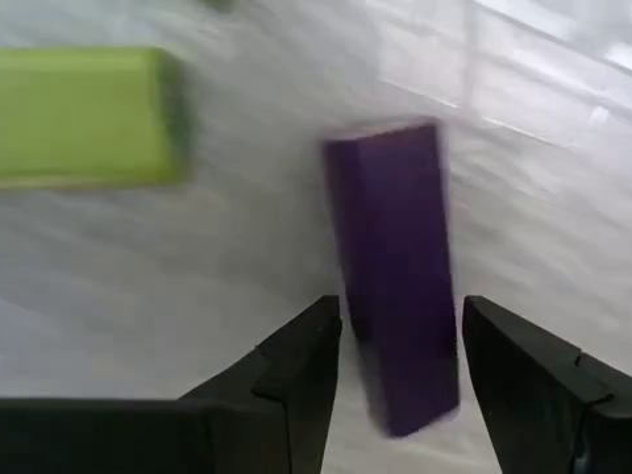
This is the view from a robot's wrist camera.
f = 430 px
Question: Depth reading at the surface at column 289, row 171?
A) 3.9 inches
B) 8.0 inches
Answer: A) 3.9 inches

Question: Depth reading at the purple block at pixel column 399, row 303?
A) 2.6 inches
B) 3.7 inches
C) 1.8 inches
Answer: B) 3.7 inches

Question: Depth reading at the green block at pixel column 49, row 117?
A) 2.2 inches
B) 3.1 inches
Answer: B) 3.1 inches

Question: Depth reading at the surface at column 456, row 181?
A) 2.2 inches
B) 4.0 inches
Answer: B) 4.0 inches

Question: Depth reading at the surface at column 354, row 123?
A) 11.0 inches
B) 6.5 inches
C) 3.8 inches
Answer: C) 3.8 inches

Question: Depth reading at the surface at column 448, row 346?
A) 8.4 inches
B) 3.9 inches
Answer: B) 3.9 inches

Question: Range to the surface at column 187, row 344?
A) 8.8 inches
B) 4.6 inches
C) 17.1 inches
D) 33.0 inches
Answer: B) 4.6 inches

